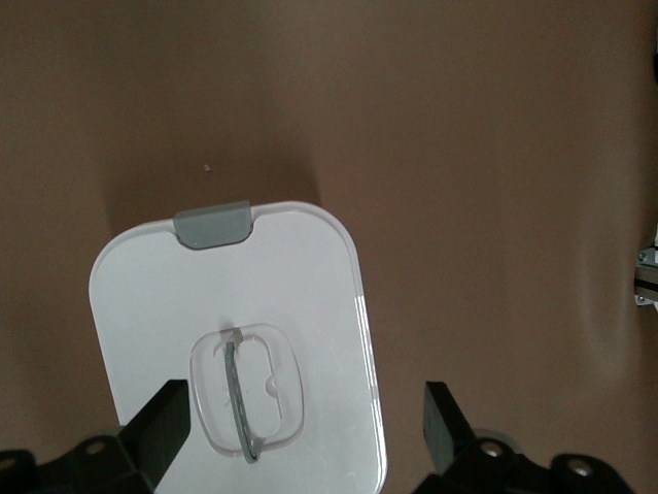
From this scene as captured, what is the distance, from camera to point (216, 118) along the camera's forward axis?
0.481m

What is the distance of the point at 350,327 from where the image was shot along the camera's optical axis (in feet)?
1.207

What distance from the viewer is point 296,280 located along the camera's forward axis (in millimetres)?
358

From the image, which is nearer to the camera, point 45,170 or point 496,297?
point 45,170

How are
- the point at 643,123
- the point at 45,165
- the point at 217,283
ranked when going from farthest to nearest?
the point at 643,123
the point at 45,165
the point at 217,283

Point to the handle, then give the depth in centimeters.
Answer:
[238,402], 35.7 centimeters

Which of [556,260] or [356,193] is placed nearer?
[356,193]

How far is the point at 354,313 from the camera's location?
0.366 m

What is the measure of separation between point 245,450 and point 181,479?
83mm

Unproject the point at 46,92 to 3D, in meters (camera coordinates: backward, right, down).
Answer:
(-0.462, -0.326, -0.179)

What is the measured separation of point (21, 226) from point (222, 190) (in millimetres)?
246

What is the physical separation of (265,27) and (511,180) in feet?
1.185

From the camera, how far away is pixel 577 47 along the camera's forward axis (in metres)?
0.503

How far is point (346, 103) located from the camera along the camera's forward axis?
1.609ft

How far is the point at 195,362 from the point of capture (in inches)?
14.38

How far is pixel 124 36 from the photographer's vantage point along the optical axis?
18.13 inches

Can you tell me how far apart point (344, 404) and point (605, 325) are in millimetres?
423

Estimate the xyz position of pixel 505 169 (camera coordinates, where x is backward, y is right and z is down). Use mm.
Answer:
(-517, 229, -100)
